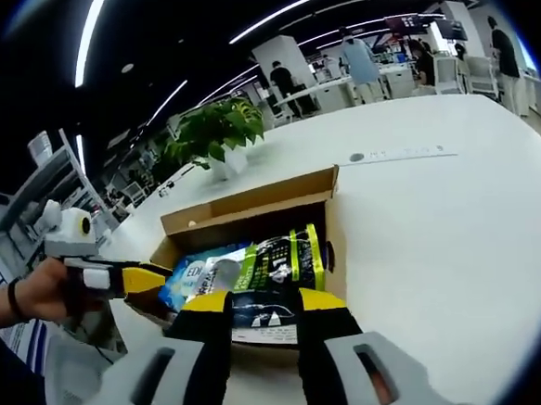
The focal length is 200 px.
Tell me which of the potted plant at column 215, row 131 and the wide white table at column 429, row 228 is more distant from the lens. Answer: My answer is the potted plant.
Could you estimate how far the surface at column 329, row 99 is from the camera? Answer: Somewhere near 264.3cm.
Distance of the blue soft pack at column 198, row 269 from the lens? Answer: Maybe 28.1cm.
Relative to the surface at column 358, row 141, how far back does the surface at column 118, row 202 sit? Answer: Just about 375.9cm.
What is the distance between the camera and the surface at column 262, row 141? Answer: About 98.5cm from the camera.
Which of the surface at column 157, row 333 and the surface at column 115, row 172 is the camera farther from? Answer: It would be the surface at column 115, row 172.
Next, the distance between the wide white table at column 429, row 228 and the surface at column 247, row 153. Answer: Approximately 82.4cm.
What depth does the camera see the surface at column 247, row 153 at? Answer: Approximately 90.6cm.
